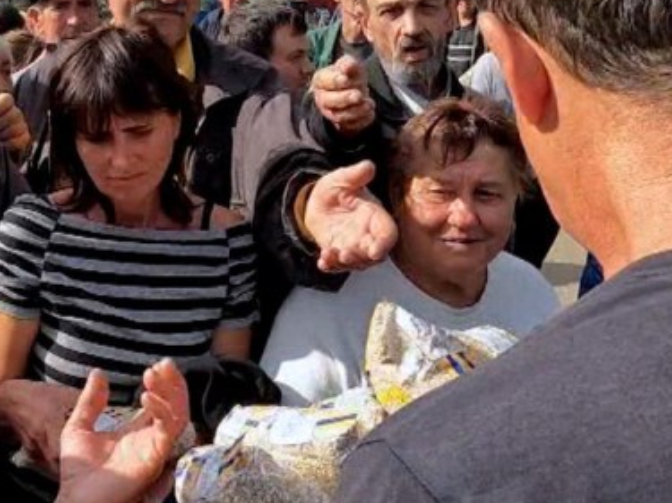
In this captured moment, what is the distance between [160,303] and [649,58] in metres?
1.42

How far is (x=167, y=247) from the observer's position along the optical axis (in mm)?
2332

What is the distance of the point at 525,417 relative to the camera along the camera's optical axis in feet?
3.13

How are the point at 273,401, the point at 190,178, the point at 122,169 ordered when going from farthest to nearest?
1. the point at 190,178
2. the point at 122,169
3. the point at 273,401

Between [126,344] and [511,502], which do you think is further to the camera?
[126,344]

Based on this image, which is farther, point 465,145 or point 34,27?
point 34,27

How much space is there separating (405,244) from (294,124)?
406mm

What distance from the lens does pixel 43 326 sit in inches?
91.0

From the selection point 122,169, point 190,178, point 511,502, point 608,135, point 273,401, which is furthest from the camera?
point 190,178

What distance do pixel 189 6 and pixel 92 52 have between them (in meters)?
1.26

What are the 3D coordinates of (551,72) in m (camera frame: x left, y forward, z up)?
(-0.21, 1.15, 0.18)

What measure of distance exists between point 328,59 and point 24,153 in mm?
3951

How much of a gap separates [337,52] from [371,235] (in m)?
5.08

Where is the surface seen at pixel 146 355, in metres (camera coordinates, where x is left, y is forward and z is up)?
(0.39, 2.26, -0.22)

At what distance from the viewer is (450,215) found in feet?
7.95

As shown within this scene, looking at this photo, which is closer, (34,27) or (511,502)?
(511,502)

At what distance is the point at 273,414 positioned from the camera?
1.59m

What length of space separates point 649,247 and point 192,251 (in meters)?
1.39

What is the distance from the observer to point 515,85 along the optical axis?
1.19 metres

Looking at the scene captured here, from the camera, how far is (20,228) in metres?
2.33

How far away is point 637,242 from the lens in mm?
1105

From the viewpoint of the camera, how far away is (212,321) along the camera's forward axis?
2341 mm

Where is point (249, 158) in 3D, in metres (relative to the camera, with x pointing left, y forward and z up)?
(0.21, 2.70, 0.23)
